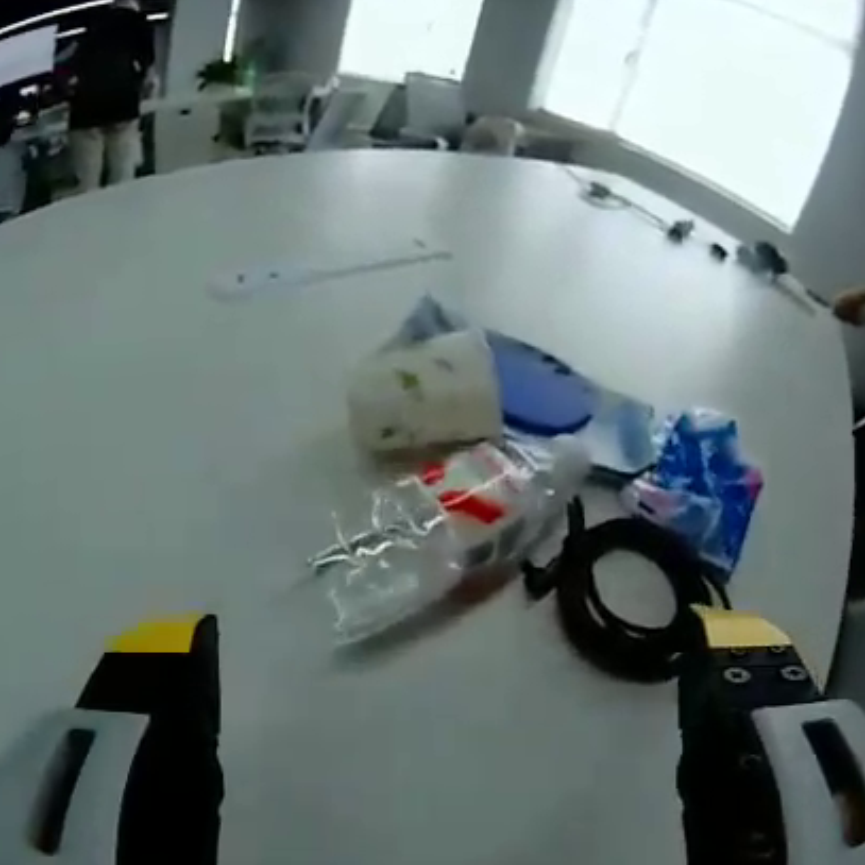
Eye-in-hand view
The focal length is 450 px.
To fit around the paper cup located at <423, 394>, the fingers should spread 2.2in.
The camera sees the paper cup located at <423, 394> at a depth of 9.4in.
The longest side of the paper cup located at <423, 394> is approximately 3.2in.
